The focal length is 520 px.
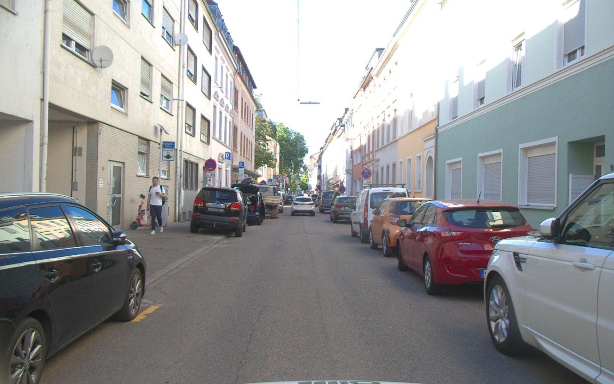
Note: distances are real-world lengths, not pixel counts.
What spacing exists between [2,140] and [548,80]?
42.2ft

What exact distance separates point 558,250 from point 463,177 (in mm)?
15627

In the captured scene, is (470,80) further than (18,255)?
Yes

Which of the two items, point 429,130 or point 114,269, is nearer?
point 114,269

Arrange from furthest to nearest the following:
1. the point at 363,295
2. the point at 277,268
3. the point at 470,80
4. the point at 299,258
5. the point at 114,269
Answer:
the point at 470,80, the point at 299,258, the point at 277,268, the point at 363,295, the point at 114,269

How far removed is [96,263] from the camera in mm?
4801

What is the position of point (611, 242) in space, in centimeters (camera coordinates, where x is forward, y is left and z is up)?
(354, -205, -35)

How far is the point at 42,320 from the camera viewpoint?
3792 millimetres

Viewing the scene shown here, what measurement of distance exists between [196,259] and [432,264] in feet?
19.9

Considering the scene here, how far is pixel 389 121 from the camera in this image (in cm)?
3642

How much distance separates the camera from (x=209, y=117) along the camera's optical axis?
33.1 m

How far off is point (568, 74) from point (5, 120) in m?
12.7

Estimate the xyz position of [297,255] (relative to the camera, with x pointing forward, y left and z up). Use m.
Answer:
(12.73, 0.36, -1.57)

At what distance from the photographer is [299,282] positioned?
8977mm

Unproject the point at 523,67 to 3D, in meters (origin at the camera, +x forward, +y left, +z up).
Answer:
(14.98, -6.12, 3.37)

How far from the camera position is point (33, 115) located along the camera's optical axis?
1118cm

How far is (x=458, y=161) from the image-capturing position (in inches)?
793

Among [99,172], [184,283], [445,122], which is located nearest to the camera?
[184,283]

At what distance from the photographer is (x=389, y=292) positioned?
27.2 ft

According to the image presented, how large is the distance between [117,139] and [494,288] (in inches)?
550

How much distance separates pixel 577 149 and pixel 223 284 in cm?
853

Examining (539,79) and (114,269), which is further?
(539,79)

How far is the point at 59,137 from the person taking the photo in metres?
15.0
